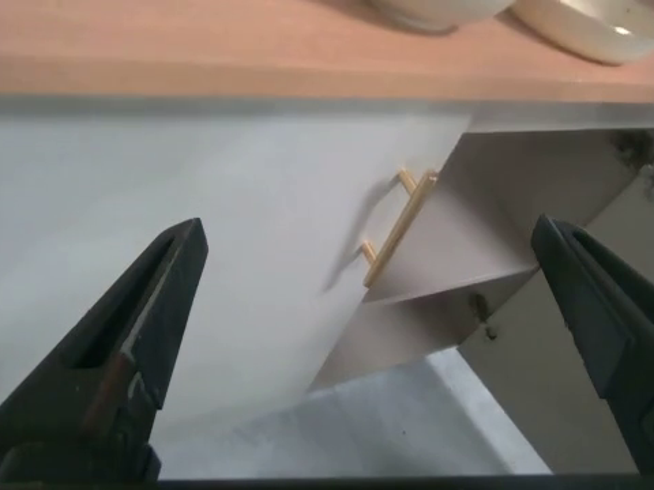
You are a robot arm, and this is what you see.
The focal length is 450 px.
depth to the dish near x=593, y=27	32 centimeters
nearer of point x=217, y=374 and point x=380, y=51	point x=380, y=51
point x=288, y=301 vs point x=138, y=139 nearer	point x=138, y=139
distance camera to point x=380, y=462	88 centimeters
